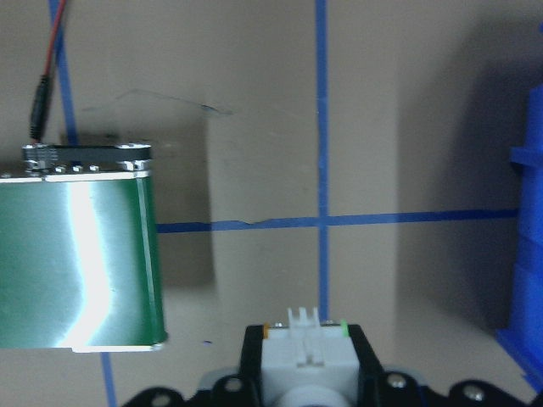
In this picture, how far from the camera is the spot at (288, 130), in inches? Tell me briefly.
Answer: Along the camera's viewing axis, the spot at (288, 130) is 14.3 in out.
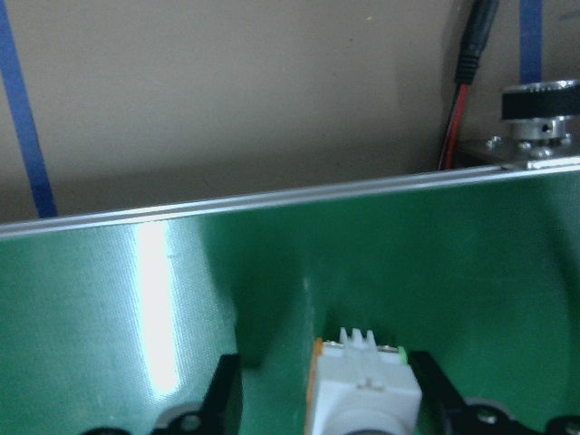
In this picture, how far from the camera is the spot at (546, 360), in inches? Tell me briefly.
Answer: Along the camera's viewing axis, the spot at (546, 360) is 6.1 in out.
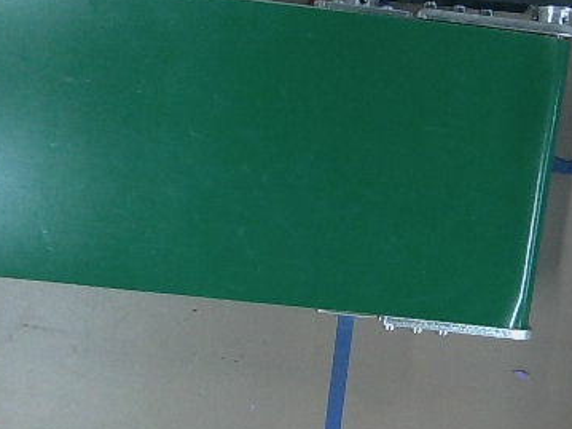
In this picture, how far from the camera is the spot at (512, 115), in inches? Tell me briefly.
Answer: Along the camera's viewing axis, the spot at (512, 115) is 14.3 in out.
